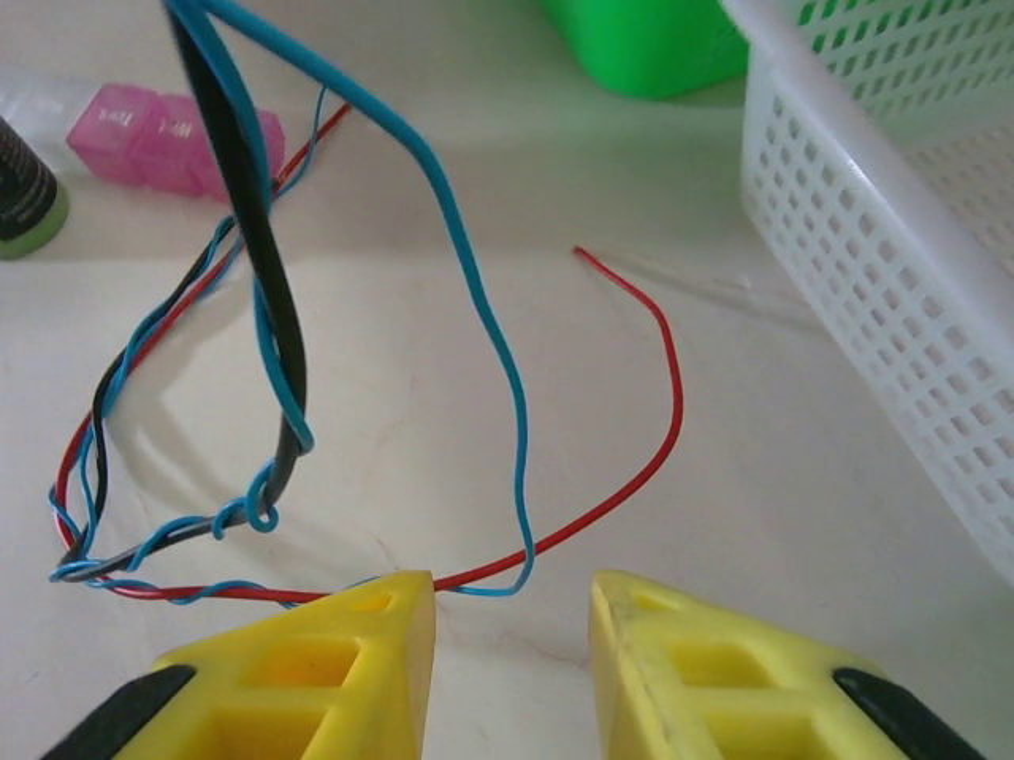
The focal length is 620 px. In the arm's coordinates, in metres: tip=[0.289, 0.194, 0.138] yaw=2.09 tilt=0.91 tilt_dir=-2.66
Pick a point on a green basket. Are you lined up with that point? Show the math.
Green basket: at (645, 48)
Where the gripper would land if lowered straight down: (494, 640)
Offset right in the picture ≈ 0.062 m
Offset up in the picture ≈ 0.239 m
Picture right, in the arm's axes = (cos(yaw), sin(yaw)) = (cos(2.09), sin(2.09)) = (-0.496, 0.868)
Picture up, in the arm's axes = (-sin(yaw), cos(yaw)) = (-0.868, -0.496)
Move = offset right × picture right + offset up × picture up = 0.062 × (-0.496, 0.868) + 0.239 × (-0.868, -0.496) = (-0.238, -0.065) m
Target = tip + move = (0.289, 0.194) + (-0.238, -0.065) = (0.051, 0.129) m
Length of the move = √((-0.238)² + (-0.065)²) = 0.247 m
Lined up (within 0.02 m)? 0.247 ≥ 0.02, so no
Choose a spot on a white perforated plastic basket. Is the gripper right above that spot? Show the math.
White perforated plastic basket: at (878, 143)
Where the gripper would land if lowered straight down: (494, 640)
Offset right in the picture ≈ 0.096 m
Offset up in the picture ≈ 0.116 m
Picture right, in the arm's axes = (cos(yaw), sin(yaw)) = (cos(2.09), sin(2.09)) = (-0.496, 0.868)
Picture up, in the arm's axes = (-sin(yaw), cos(yaw)) = (-0.868, -0.496)
Move = offset right × picture right + offset up × picture up = 0.096 × (-0.496, 0.868) + 0.116 × (-0.868, -0.496) = (-0.148, 0.026) m
Target = tip + move = (0.289, 0.194) + (-0.148, 0.026) = (0.141, 0.220) m
Length of the move = √((-0.148)² + 0.026²) = 0.150 m
Lined up (within 0.02 m)? 0.150 ≥ 0.02, so no
